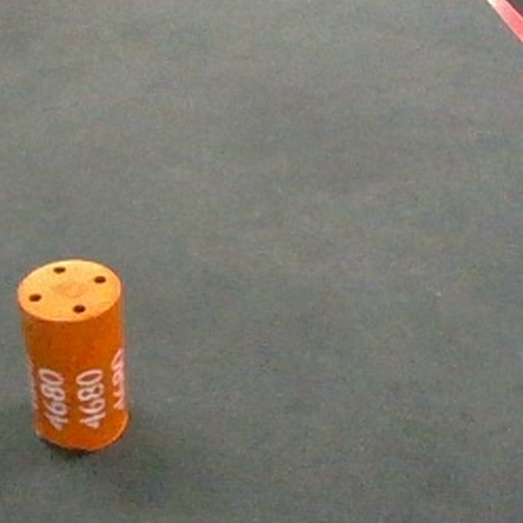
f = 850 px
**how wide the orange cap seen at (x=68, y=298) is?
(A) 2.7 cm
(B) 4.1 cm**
B

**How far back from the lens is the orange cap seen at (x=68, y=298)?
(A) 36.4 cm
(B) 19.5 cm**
A

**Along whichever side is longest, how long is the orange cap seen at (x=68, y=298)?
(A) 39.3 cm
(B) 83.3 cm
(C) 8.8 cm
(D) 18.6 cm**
C

